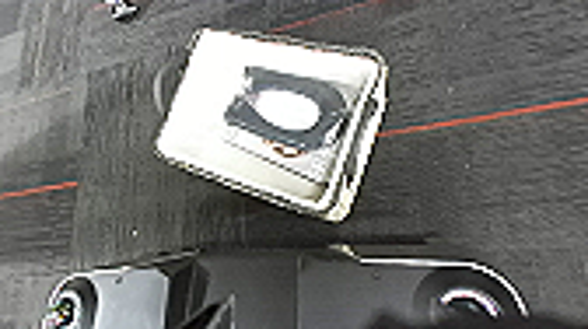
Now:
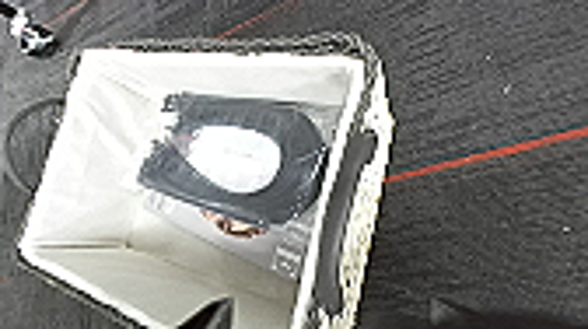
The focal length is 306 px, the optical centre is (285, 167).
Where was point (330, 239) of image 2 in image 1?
[353, 143]
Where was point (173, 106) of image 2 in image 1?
[250, 74]
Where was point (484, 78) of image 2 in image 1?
[439, 83]
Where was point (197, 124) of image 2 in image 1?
[266, 87]
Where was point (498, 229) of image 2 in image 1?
[432, 164]
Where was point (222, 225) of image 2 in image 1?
[277, 149]
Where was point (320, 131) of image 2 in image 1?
[344, 99]
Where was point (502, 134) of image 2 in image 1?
[443, 115]
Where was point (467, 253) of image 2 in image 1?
[415, 176]
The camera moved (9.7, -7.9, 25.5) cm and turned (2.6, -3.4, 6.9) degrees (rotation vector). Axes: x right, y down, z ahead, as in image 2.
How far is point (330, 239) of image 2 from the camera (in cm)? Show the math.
Same point in image 1: (353, 143)
Lens distortion: small
With the camera's turn undone = (353, 143) rotated by (-2.6, 3.4, -6.9) degrees = (369, 147)
Shift in y = 147 - 239 = -92 px
Pixels from centre = 147 - 167 = -20 px
Depth = (focal length * move down - pixels from centre * move ahead) / shift = (306 * (-7.9) - (-20) * 25.5) / (-92) = (-2417.4 - (-510)) / (-92) = -1907.4 / (-92) = 20.7 cm
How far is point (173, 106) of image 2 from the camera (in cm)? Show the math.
Same point in image 1: (250, 74)
Lens distortion: small
With the camera's turn undone = (250, 74) rotated by (-2.6, 3.4, -6.9) degrees = (259, 93)
Shift in x = 259 - 173 = 86 px
Pixels from centre = 259 - 285 = -26 px
Depth = (focal length * move right - pixels from centre * move ahead) / shift = (306 * 9.7 - (-26) * 25.5) / 86 = (2968.2 - (-663)) / 86 = 3631.2 / 86 = 42.2 cm
